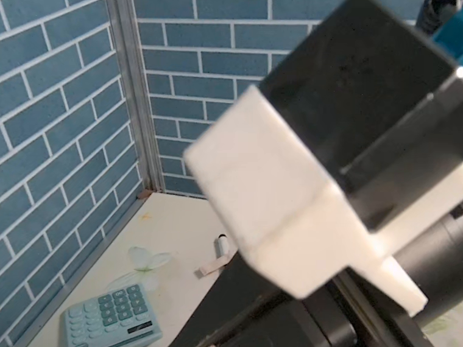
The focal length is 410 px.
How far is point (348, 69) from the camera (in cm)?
7.4
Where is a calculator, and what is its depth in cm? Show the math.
Location: (110, 324)
Edges: (67, 341), (151, 310)
Size in pixels = sqrt((151 - 67)**2 + (341 - 310)**2) = 90 px
True size ~ 11.5 cm
Depth = focal length * true size / size in pixels = 410 * 11.5 / 90 = 52.4 cm
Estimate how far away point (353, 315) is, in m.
0.130
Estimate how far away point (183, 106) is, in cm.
79.8
